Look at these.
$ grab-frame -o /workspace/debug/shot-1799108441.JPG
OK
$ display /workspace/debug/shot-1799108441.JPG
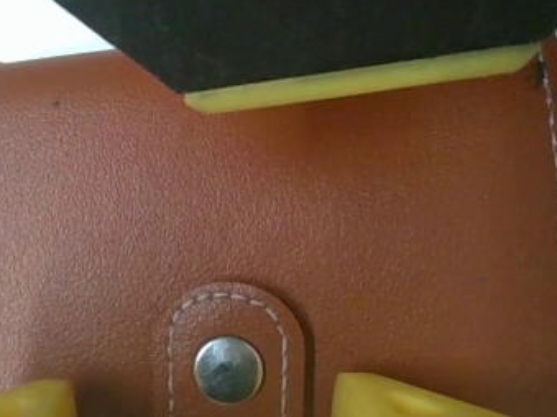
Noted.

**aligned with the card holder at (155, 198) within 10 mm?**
no

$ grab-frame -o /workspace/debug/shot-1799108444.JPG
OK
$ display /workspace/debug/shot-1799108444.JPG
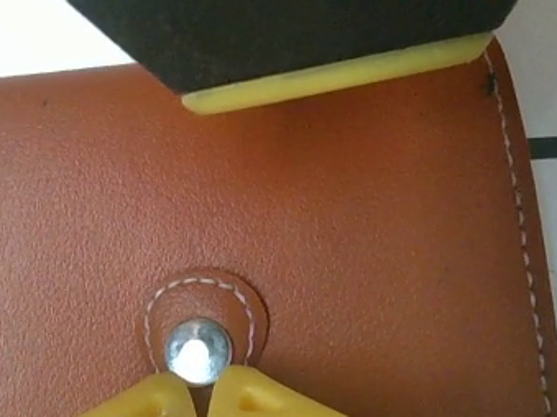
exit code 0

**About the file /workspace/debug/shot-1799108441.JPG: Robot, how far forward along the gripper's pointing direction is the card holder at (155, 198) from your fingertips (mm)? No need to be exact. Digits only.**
14

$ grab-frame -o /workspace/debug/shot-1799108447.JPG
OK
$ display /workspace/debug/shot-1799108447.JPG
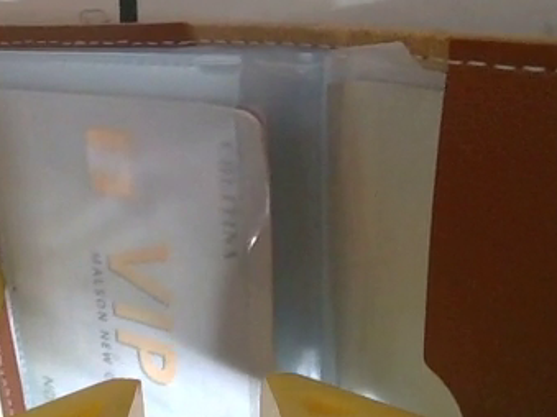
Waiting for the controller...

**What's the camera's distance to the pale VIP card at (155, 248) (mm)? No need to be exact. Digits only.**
105

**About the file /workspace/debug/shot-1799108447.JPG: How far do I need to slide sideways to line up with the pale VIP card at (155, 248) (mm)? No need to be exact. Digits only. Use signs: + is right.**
-7

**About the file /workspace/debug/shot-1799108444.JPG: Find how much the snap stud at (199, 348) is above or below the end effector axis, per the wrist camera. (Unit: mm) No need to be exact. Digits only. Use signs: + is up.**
5

